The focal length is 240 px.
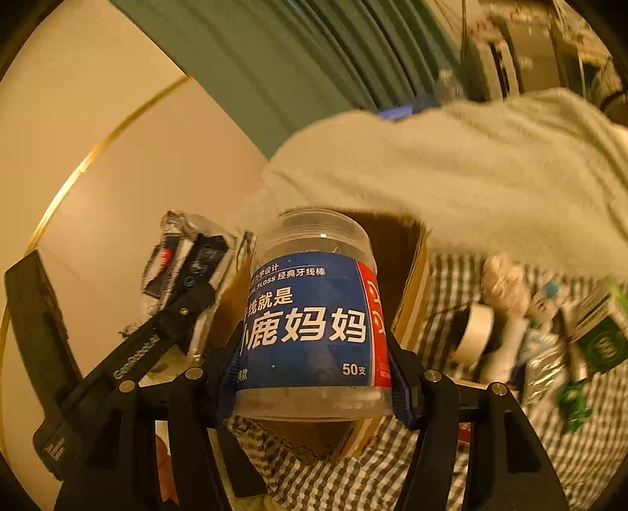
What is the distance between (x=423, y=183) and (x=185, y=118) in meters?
0.71

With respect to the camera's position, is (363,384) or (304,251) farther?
(304,251)

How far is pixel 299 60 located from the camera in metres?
1.17

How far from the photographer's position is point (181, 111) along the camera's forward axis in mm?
585

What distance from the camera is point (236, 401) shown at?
0.07 m

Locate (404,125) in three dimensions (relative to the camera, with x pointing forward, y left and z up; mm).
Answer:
(569, -248, 359)

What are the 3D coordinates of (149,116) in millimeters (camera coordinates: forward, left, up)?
(505, 480, 412)

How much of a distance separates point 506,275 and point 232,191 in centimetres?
77.0

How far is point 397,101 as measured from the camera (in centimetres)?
175.0

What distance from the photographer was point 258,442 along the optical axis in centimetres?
25.8

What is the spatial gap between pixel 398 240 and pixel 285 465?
33.7 cm

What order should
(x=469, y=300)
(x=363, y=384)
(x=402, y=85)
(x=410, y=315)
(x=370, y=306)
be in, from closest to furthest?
(x=363, y=384) < (x=370, y=306) < (x=410, y=315) < (x=469, y=300) < (x=402, y=85)

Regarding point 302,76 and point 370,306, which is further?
point 302,76

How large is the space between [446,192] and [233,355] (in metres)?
0.44

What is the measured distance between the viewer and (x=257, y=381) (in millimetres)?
73

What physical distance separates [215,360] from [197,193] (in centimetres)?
70.0

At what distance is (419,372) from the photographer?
0.244 ft

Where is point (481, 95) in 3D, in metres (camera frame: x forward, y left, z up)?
(1.171, -1.229, 1.195)

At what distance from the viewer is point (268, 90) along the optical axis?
995 millimetres

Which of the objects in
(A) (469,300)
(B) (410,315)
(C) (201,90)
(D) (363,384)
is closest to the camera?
(D) (363,384)

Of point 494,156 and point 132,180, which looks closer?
point 494,156

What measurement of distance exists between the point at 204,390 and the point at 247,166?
0.84 metres

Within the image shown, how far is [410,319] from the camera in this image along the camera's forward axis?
0.724ft
